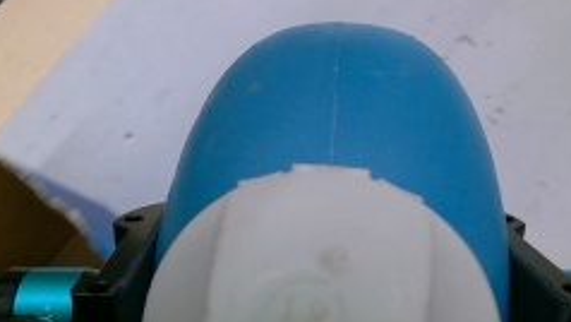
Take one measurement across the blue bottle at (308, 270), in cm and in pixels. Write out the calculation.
Real span ≈ 5.4 cm
Edges: (159, 270), (507, 270)
Span in pixels = 507 - 159 = 348 px
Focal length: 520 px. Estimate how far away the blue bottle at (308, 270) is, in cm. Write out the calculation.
Distance from the camera = focal length × real span / span in pixels = 520 × 5.4 / 348 = 8.1 cm
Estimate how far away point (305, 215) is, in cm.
6.5
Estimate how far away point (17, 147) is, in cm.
44.4
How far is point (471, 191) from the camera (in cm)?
8.2
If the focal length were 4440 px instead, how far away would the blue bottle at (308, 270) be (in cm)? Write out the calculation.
Distance from the camera = focal length × real span / span in pixels = 4440 × 5.4 / 348 = 68.9 cm
